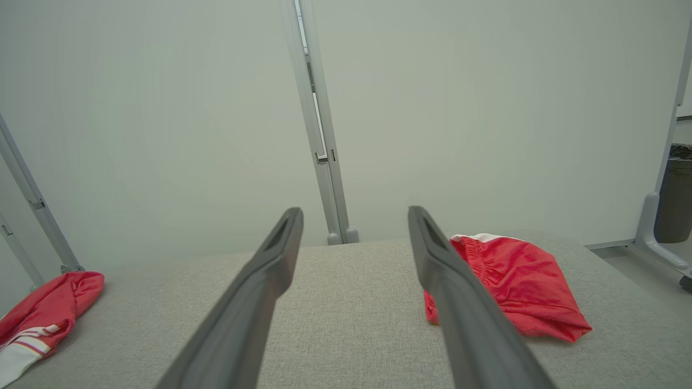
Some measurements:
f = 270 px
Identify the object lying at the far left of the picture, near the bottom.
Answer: It is a crumpled piece of red clothing or cloth with white stripes.
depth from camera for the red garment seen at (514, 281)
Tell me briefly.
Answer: Its depth is about 28.7 cm.
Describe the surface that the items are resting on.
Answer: A grey, fabric-like surface
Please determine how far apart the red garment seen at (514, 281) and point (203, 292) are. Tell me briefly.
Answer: 43.4 cm
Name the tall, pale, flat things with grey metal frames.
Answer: White partition panels or boards
